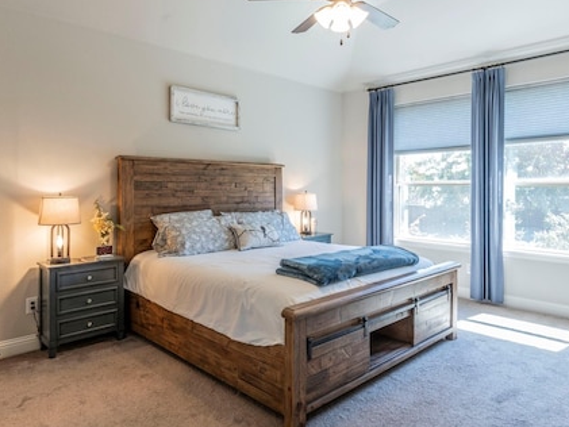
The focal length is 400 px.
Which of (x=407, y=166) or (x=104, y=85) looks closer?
(x=104, y=85)

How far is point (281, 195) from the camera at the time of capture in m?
5.41

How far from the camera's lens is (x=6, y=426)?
7.73 feet

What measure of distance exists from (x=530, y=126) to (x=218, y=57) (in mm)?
3649

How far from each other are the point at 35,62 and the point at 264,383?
3214 mm

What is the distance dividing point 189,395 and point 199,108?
3.02 m

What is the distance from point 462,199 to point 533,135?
3.59ft

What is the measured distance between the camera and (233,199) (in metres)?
4.80

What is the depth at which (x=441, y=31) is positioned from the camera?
471 cm

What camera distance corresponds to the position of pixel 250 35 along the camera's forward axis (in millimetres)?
4574

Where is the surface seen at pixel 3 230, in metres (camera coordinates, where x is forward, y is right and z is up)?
(3.29, -2.33, -0.14)

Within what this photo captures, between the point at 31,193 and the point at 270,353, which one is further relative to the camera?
the point at 31,193

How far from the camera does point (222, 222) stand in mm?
4185

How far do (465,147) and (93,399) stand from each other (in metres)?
4.76

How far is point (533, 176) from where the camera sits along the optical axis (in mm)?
4641

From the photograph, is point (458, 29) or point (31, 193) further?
point (458, 29)

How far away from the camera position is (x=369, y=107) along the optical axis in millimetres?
5957

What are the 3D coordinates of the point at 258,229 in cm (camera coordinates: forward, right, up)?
(425, -27, -16)

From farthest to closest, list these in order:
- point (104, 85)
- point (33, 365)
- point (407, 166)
point (407, 166) → point (104, 85) → point (33, 365)

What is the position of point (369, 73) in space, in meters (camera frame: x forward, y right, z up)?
(5.76, 1.23, 2.03)

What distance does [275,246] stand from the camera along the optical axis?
4.28m

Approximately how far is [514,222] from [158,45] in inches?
178

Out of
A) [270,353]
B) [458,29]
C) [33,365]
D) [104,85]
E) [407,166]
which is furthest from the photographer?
[407,166]
